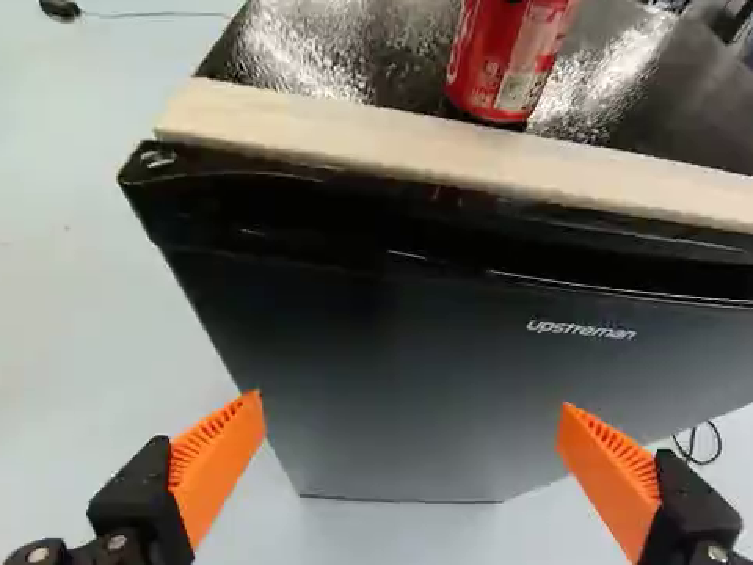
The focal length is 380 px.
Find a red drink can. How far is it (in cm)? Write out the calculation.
Location: (524, 25)
Edge pixels: (463, 6), (565, 32)
Apparent span = √((565 − 463)² + (32 − 6)²) = 105 px
Physical span ≈ 5.4 cm
Depth = focal length × physical span / apparent span = 380 × 5.4 / 105 = 19.5 cm
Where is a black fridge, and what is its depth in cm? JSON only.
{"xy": [416, 339], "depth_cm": 25.5}
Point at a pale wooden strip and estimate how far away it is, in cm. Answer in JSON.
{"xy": [510, 159], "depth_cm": 21.1}
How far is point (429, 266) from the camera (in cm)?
20.0
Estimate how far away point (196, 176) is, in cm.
17.4
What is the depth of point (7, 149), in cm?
115.5
